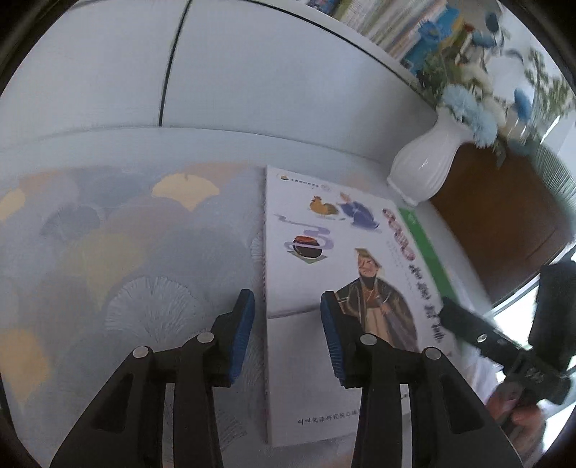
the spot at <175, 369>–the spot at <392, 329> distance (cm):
13.5
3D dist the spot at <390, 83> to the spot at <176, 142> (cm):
31.9
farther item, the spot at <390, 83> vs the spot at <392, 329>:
spot at <390, 83>
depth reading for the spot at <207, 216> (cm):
15.4
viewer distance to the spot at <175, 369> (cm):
6.4
